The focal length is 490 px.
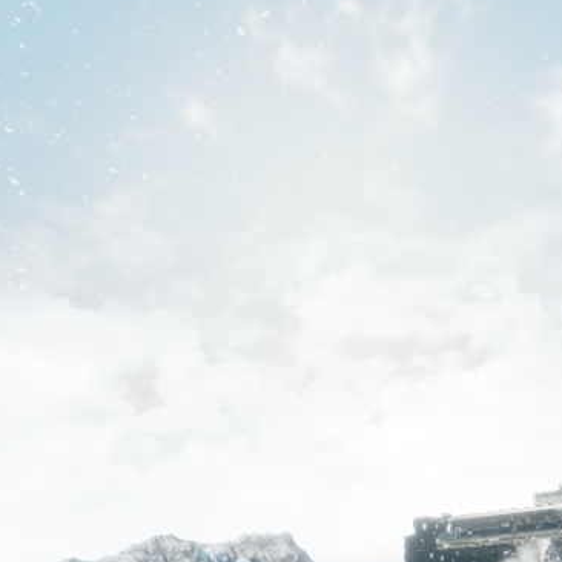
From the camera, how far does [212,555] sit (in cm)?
2582

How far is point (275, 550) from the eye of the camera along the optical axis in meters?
29.3

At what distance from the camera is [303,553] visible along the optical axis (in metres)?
29.7

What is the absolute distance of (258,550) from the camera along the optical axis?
29278 millimetres

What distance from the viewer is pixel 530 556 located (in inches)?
986

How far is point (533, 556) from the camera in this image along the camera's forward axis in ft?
81.7

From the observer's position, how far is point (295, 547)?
1181 inches

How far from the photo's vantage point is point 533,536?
25.8 metres

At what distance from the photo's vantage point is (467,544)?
1100 inches
